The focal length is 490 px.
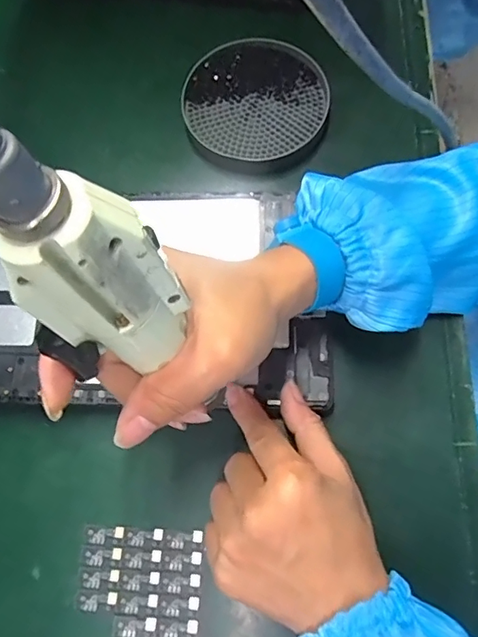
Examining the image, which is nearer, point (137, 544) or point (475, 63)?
point (137, 544)

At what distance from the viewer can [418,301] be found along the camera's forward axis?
27.1cm

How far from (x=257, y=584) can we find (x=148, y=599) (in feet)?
0.301

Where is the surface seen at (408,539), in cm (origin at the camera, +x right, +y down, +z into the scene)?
(10.1, 13.1, 29.9)

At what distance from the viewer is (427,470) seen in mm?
315

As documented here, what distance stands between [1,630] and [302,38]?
489 mm

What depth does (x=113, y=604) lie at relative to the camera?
304 millimetres

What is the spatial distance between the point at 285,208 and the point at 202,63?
14.1 cm

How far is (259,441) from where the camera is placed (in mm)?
273

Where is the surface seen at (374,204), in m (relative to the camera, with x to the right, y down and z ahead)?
(0.072, -0.061, 0.257)

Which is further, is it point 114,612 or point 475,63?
point 475,63

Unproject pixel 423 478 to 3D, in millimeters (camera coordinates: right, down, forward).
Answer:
(116, 100, 313)

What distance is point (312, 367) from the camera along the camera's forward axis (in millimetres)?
311

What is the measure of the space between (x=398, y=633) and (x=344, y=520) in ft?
0.177

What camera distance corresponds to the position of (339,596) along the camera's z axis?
0.809ft

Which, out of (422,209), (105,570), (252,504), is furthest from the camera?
(105,570)

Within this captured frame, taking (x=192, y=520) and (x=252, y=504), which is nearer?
(x=252, y=504)

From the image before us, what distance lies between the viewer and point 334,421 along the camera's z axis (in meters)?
0.329

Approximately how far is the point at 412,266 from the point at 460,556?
0.572 feet

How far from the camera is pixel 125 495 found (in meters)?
0.319

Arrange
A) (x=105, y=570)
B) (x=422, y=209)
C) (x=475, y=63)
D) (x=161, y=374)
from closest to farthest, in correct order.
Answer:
(x=161, y=374)
(x=422, y=209)
(x=105, y=570)
(x=475, y=63)

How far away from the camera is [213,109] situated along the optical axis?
0.381m

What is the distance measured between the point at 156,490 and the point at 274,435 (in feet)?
0.313
